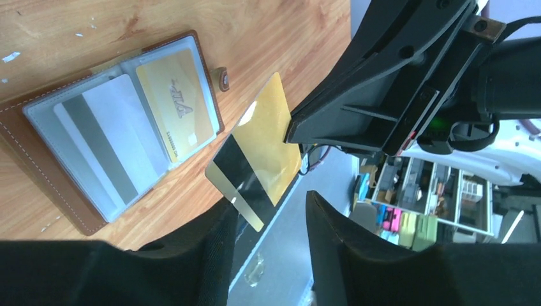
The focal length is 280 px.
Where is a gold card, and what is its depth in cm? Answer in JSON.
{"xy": [168, 76], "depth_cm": 21.7}
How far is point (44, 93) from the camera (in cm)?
15.6
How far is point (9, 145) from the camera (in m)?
0.15
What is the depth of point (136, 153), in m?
0.21
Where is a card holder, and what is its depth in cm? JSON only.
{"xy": [92, 162], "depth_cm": 17.9}
